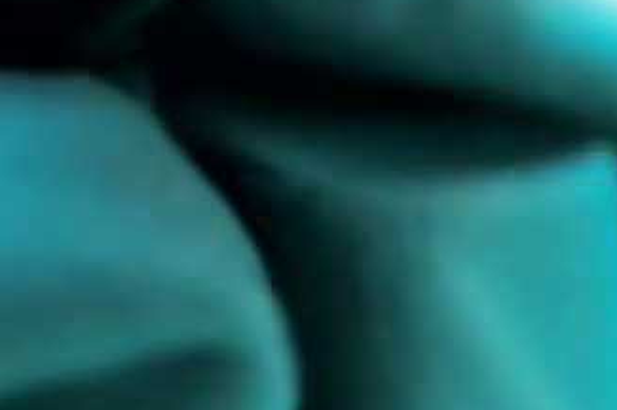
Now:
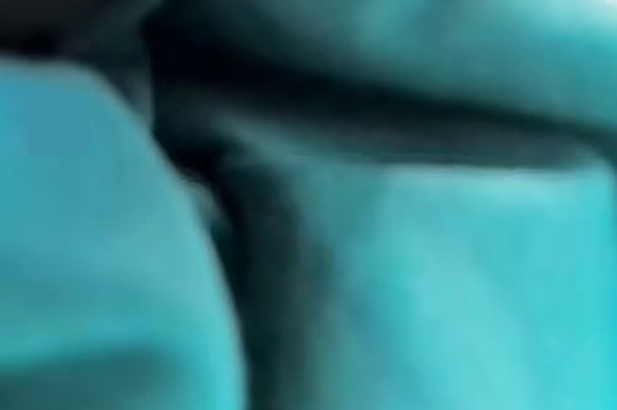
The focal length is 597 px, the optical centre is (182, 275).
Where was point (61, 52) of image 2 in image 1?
on the gripper
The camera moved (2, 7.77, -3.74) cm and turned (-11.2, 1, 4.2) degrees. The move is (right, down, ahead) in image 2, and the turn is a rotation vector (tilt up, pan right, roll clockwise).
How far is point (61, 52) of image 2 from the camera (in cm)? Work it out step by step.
In image 1: it moves with the camera, so can't triangulate
Depth ≈ 6.6 cm
